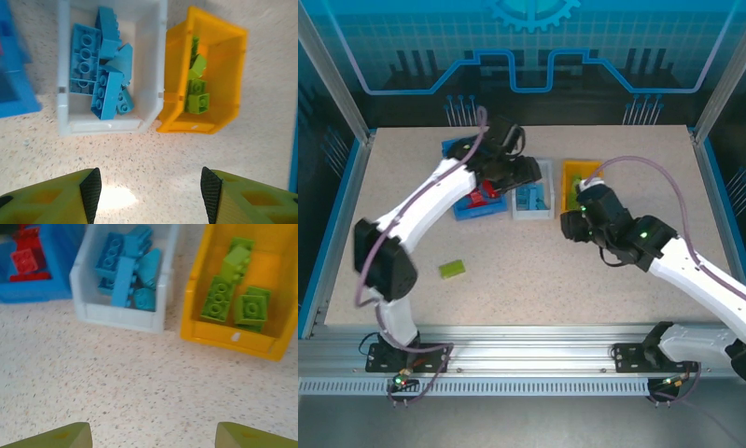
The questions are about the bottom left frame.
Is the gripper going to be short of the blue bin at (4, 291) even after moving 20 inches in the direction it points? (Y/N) N
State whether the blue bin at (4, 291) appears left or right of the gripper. Left
